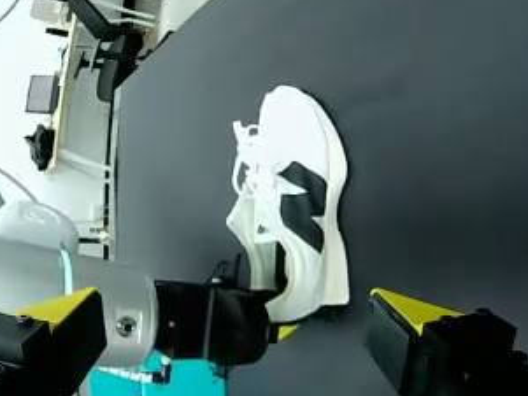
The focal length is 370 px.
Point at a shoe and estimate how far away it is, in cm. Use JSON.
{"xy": [288, 169], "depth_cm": 43.6}
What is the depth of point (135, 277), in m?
0.276
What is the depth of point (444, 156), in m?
0.329
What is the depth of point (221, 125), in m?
0.662
